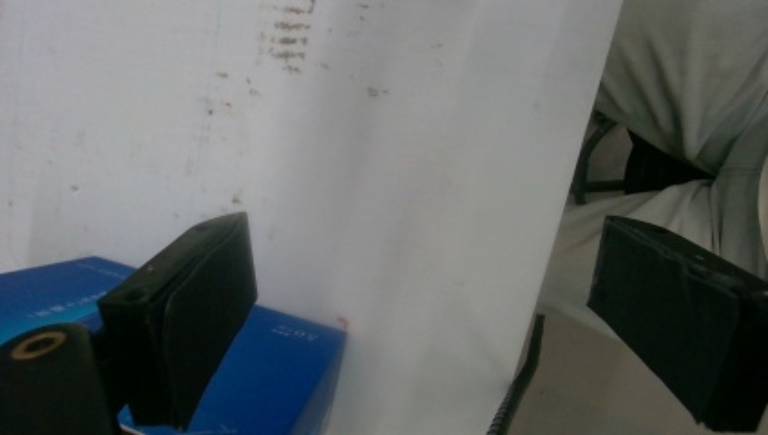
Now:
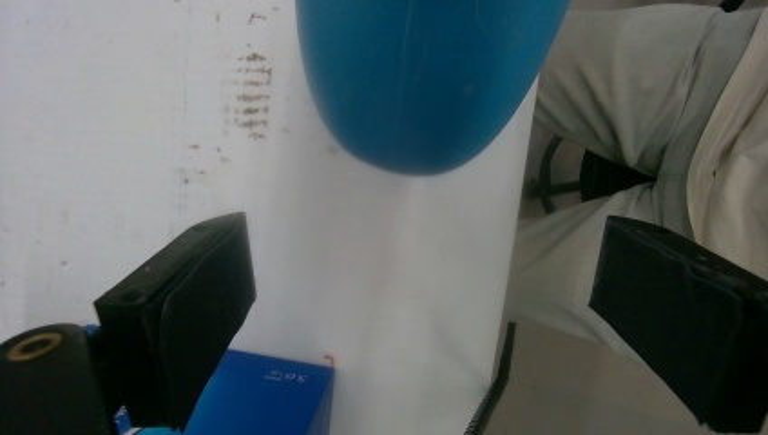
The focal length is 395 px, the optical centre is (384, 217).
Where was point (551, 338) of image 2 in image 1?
[565, 343]
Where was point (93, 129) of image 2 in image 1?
[118, 47]
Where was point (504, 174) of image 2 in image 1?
[561, 138]
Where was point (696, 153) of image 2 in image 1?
out of view
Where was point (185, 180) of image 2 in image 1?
[209, 111]
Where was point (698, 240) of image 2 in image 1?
[766, 242]
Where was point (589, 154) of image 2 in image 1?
[640, 146]
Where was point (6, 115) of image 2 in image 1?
[29, 23]
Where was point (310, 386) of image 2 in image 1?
[320, 347]
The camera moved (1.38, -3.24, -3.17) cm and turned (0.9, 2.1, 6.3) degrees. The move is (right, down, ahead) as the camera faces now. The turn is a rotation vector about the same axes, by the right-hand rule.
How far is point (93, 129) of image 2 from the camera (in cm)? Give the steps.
In image 1: (118, 47)
Lens distortion: small
Corrected for the turn = (118, 47) rotated by (-0.9, -2.1, -6.3) degrees = (81, 81)
Parallax in y = 81 - 129 = -48 px
Pixels from centre = 81 - 217 = -136 px
Depth = (focal length * move down - pixels from centre * move ahead) / parallax = (395 * (-3.24) - (-136) * (-3.17)) / (-48) = (-1279.8 - 431.12) / (-48) = -1710.92 / (-48) = 35.6 cm
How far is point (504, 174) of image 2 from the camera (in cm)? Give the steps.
In image 1: (561, 138)
Lens distortion: small
Corrected for the turn = (561, 138) rotated by (-0.9, -2.1, -6.3) degrees = (534, 128)
Parallax in y = 128 - 174 = -46 px
Pixels from centre = 128 - 217 = -89 px
Depth = (focal length * move down - pixels from centre * move ahead) / parallax = (395 * (-3.24) - (-89) * (-3.17)) / (-46) = (-1279.8 - 282.13) / (-46) = -1561.93 / (-46) = 34.0 cm
